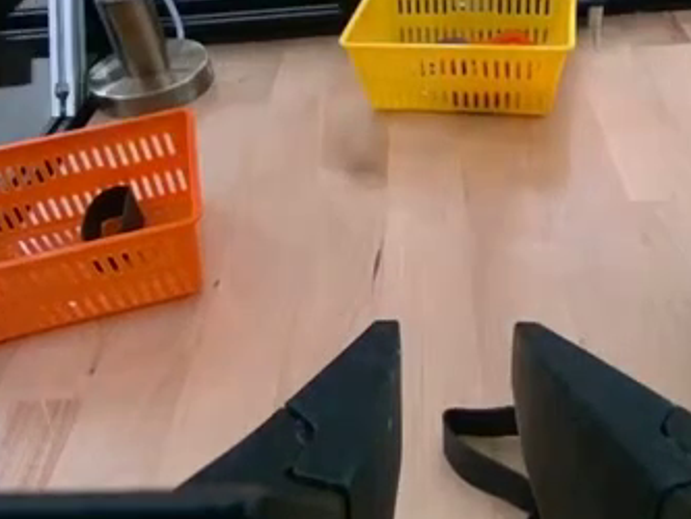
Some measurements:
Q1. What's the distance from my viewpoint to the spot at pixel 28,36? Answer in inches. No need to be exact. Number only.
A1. 24

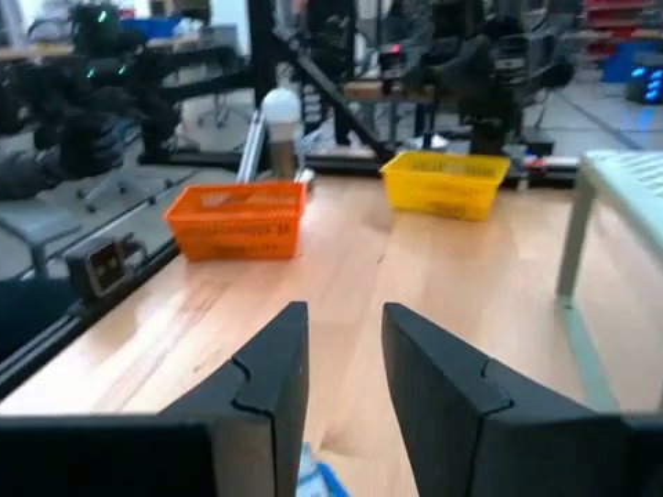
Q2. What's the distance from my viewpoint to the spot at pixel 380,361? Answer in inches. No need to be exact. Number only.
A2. 14

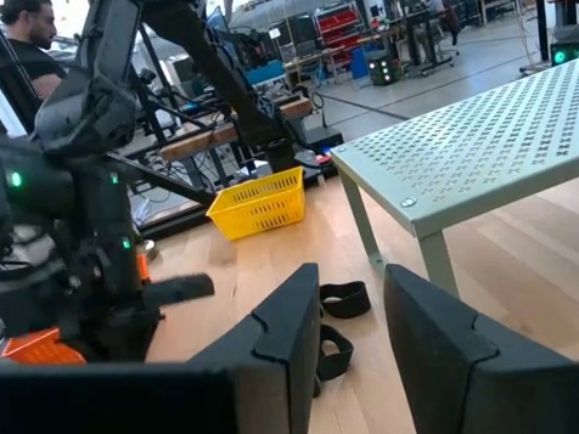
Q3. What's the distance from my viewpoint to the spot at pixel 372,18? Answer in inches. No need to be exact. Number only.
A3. 185

